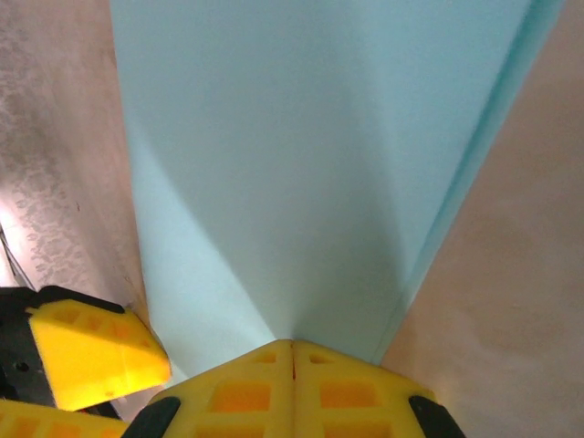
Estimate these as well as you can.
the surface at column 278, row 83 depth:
7.0 centimetres
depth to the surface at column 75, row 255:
23.8 centimetres
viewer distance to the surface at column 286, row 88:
6.9 centimetres
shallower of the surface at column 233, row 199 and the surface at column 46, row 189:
the surface at column 233, row 199
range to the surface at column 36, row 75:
17.7 centimetres
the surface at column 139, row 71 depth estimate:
10.6 centimetres
